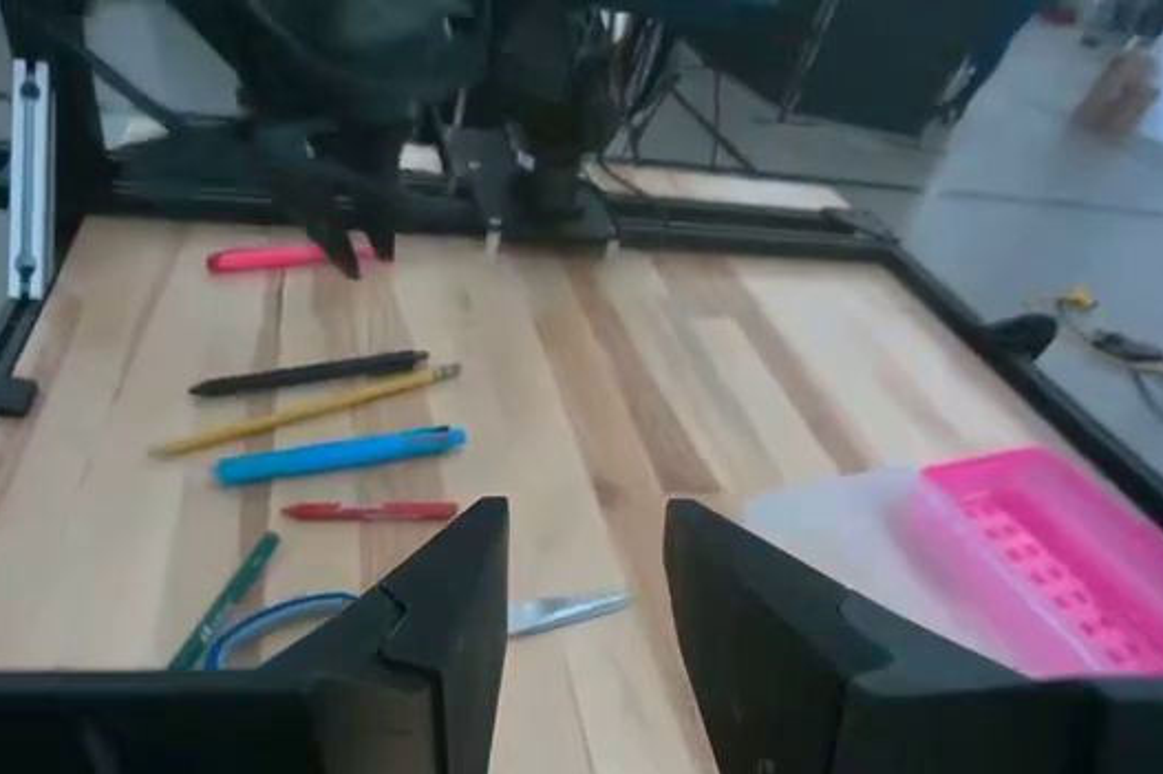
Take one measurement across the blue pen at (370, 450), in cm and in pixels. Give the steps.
Physical size ≈ 13.4 cm
Endpoints: (216, 473), (465, 436)
Size in the image = sqrt((465 - 216)^2 + (473 - 436)^2) = 252 px
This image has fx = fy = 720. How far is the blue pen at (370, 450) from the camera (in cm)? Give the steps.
Depth = focal length * physical size / size in the image = 720 * 13.4 / 252 = 38.3 cm
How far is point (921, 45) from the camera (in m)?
3.634
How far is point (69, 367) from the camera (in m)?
0.410
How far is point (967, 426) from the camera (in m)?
0.539
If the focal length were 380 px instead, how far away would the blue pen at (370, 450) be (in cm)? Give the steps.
Depth = focal length * physical size / size in the image = 380 * 13.4 / 252 = 20.2 cm
